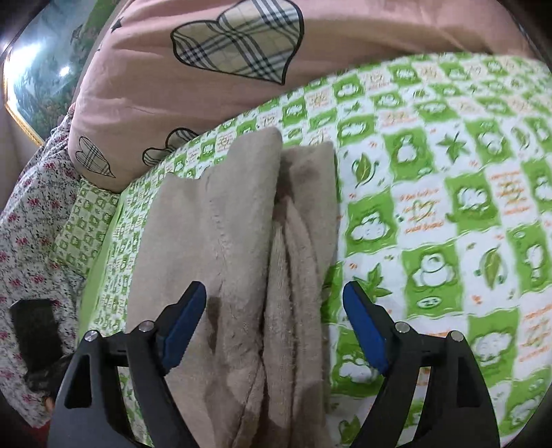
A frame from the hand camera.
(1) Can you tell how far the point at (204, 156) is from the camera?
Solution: 33.2 cm
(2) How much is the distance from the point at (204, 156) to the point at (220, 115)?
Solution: 8.5 cm
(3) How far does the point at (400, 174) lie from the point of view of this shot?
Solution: 13.4 cm
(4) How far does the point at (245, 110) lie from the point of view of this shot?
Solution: 32.4 cm
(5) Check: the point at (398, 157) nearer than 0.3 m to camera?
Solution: yep
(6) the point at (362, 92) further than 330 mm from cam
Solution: nope
